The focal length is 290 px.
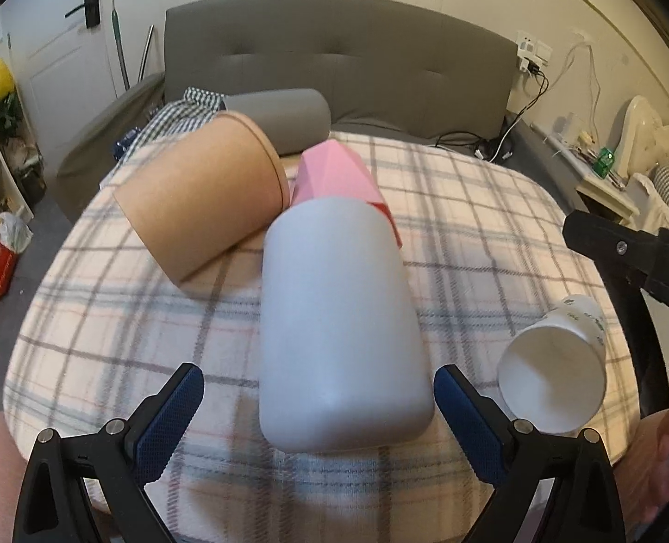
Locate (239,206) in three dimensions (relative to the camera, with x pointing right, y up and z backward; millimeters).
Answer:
(-53, 37, -150)

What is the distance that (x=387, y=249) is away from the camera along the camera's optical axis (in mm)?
123

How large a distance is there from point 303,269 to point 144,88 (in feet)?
3.33

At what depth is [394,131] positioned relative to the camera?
2.665ft

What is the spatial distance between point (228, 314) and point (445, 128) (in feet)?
3.01

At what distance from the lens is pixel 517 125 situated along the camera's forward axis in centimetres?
71.7

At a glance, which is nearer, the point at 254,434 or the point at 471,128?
the point at 254,434

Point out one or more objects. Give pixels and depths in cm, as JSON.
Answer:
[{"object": "pink faceted cup", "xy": [339, 173], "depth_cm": 16.3}, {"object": "brown paper cup", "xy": [204, 192], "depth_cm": 13.4}, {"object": "tall grey tumbler", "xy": [339, 321], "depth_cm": 9.5}]

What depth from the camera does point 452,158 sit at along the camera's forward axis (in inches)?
12.88

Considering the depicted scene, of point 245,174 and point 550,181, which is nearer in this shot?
point 245,174

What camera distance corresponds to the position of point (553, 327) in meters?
0.11

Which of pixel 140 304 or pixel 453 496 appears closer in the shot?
pixel 453 496

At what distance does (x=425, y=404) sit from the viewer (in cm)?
8.9

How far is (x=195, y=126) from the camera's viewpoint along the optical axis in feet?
2.00

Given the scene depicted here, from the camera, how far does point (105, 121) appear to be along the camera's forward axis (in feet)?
1.71

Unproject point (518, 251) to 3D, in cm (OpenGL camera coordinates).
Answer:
(17.8, 2.2, -23.4)

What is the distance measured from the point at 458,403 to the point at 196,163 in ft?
0.53

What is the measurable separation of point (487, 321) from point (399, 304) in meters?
0.11
